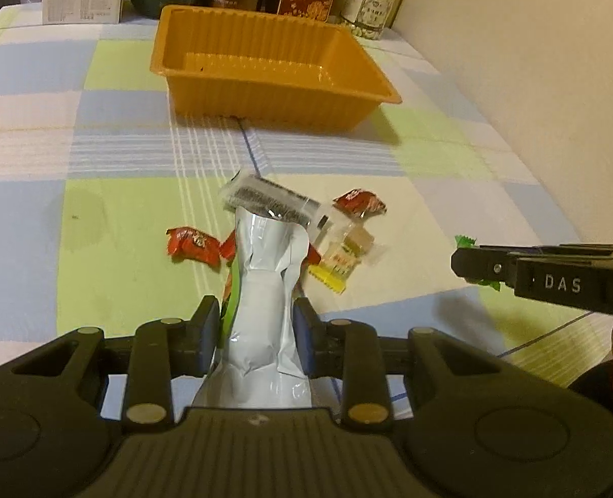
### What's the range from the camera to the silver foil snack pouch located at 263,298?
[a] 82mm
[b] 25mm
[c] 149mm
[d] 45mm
[c]

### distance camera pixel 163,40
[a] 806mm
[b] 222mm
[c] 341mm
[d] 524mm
[c]

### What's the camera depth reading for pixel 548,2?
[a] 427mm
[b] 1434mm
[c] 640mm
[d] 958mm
[a]

